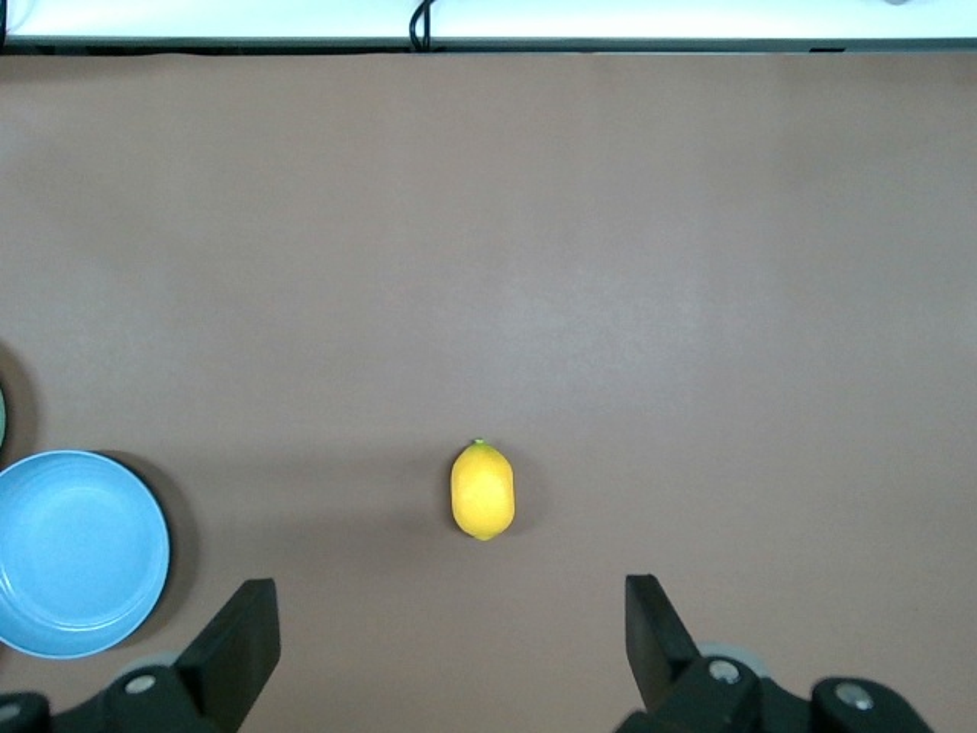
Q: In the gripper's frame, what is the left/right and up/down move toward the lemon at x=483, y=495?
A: 0.2 inches to the right, then 3.7 inches down
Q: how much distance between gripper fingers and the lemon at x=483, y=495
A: 14.2 inches
